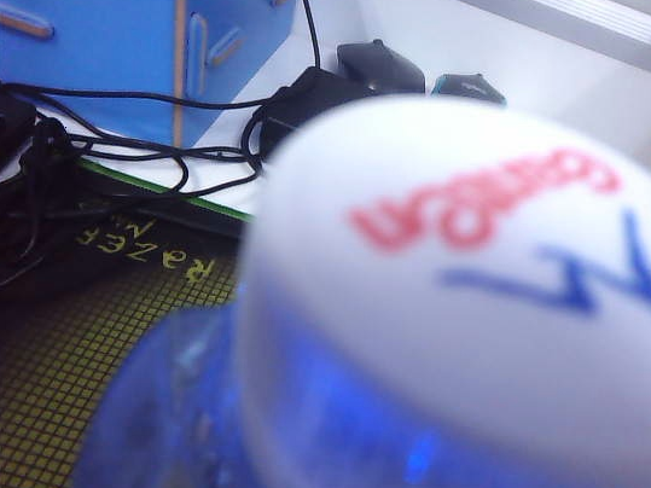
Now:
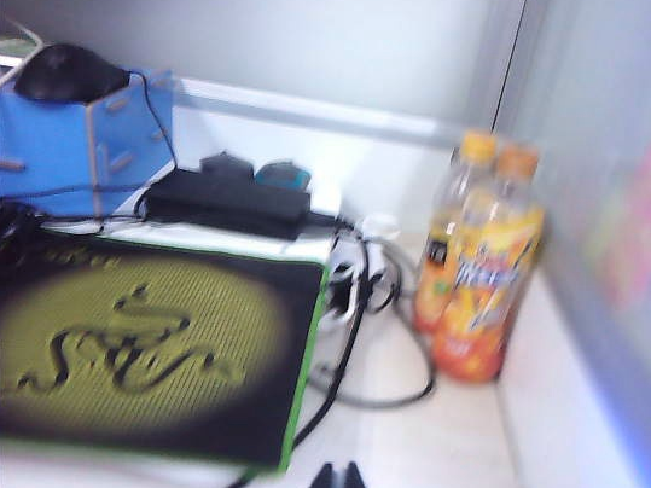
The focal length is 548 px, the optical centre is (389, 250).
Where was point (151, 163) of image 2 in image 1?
[261, 50]
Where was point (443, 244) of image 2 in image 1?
out of view
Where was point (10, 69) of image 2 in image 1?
out of view
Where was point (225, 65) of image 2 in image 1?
out of view
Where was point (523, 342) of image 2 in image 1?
out of view
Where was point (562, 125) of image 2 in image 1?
out of view
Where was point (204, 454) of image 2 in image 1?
out of view
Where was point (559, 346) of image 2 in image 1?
out of view
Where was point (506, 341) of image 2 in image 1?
out of view
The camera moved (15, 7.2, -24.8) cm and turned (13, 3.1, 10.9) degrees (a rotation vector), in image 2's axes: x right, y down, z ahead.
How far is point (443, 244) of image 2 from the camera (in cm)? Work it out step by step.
Same point in image 1: out of view, so can't triangulate
Depth ≈ 52.1 cm
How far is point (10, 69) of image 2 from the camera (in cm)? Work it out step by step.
Same point in image 1: out of view, so can't triangulate
Depth ≈ 51.5 cm
